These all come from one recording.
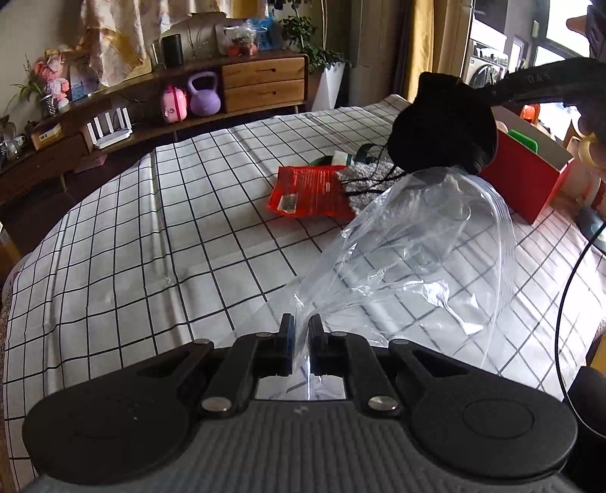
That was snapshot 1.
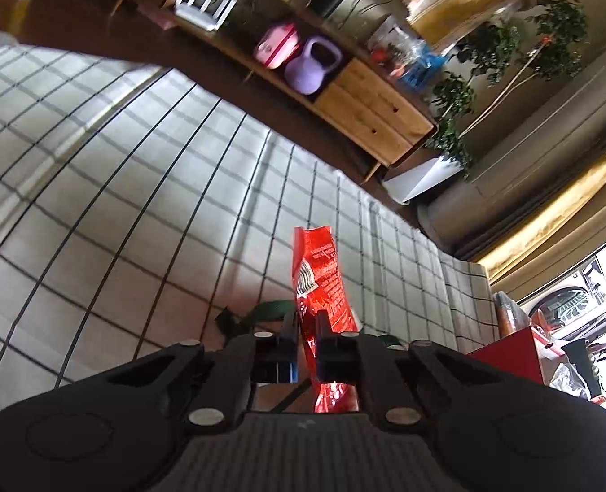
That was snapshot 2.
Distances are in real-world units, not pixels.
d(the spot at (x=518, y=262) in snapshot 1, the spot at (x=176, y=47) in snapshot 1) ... 185 centimeters
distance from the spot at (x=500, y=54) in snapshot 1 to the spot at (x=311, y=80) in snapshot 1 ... 167 centimeters
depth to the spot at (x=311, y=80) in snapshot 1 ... 156 centimeters
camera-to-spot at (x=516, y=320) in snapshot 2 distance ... 51 centimeters
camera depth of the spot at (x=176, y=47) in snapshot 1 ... 123 centimeters
